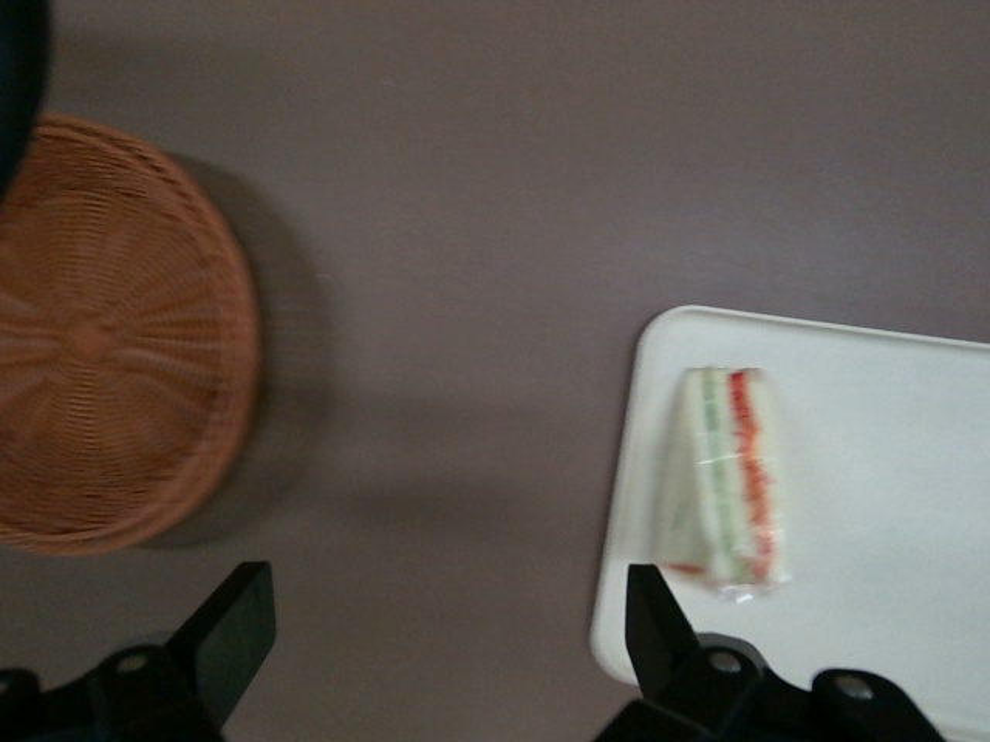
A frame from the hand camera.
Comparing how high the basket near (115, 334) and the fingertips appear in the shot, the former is higher.
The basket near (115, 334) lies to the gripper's left.
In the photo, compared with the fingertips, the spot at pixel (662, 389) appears higher.
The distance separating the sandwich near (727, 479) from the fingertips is 218 millimetres.
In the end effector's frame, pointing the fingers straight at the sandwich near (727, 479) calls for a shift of 140 millimetres right and 31 millimetres down.
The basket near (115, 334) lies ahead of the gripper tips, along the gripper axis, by 282 millimetres.
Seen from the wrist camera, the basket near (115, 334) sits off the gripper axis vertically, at 39 millimetres up.
